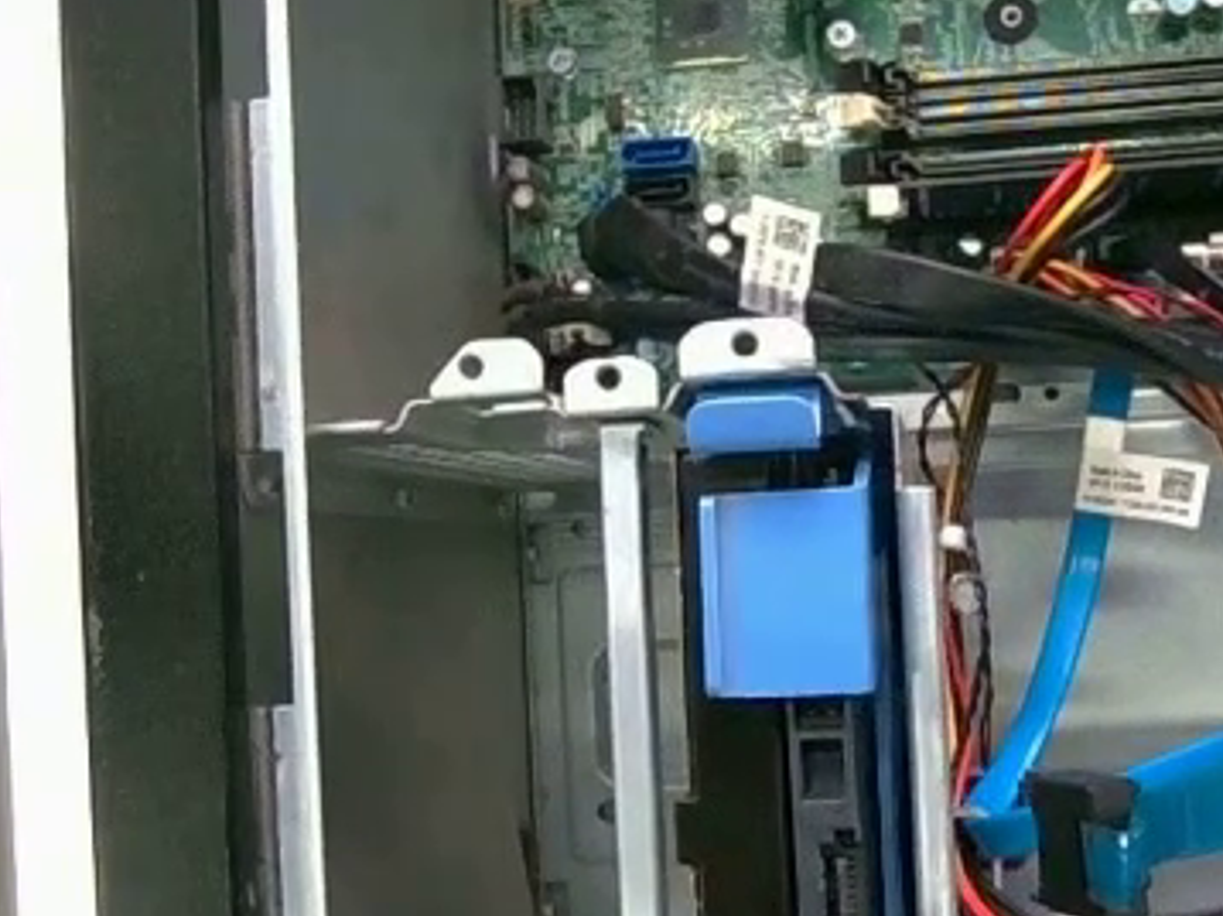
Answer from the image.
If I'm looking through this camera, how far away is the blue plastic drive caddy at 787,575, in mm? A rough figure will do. roughly 171 millimeters
